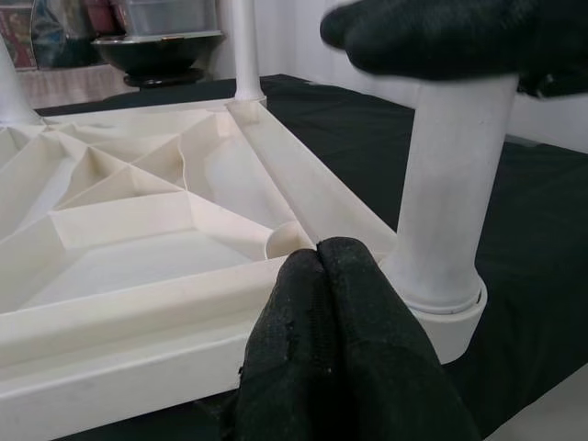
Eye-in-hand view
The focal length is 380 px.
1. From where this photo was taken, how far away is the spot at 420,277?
approximately 200 mm
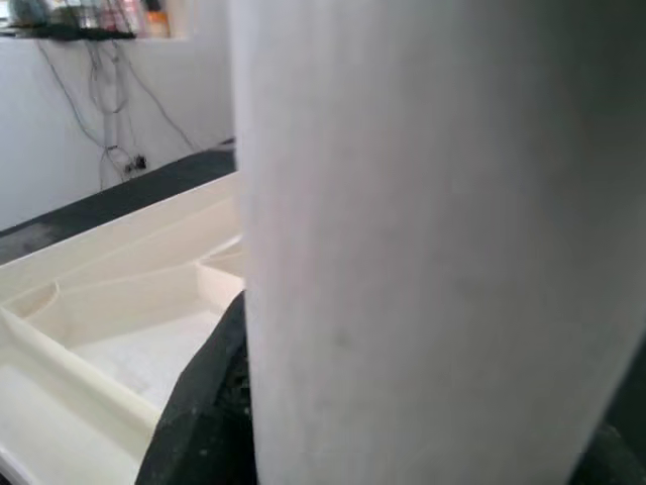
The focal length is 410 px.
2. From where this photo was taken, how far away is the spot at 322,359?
approximately 58 mm
